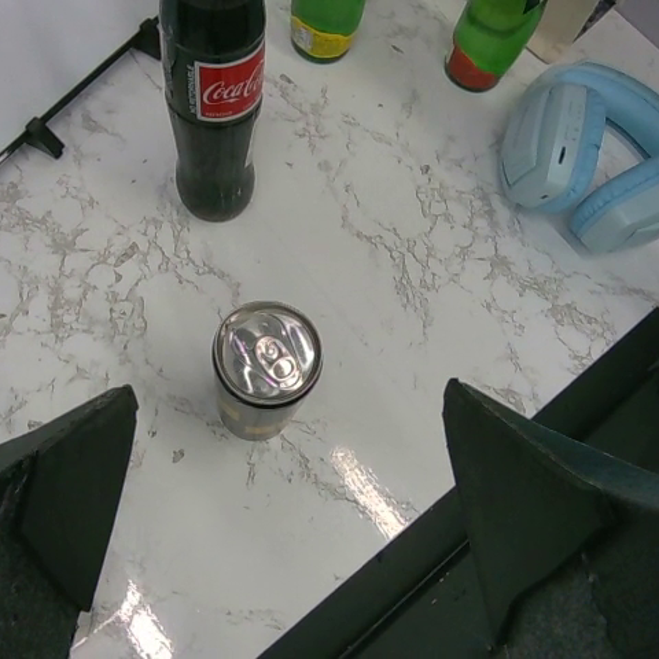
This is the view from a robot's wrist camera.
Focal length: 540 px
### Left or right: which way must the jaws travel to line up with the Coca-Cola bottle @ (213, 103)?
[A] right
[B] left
B

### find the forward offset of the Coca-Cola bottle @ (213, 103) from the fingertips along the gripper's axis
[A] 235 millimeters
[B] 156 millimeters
A

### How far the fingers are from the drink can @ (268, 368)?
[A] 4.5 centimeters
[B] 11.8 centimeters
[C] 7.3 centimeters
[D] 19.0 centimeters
B

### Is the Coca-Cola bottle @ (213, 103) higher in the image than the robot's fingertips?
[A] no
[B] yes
B

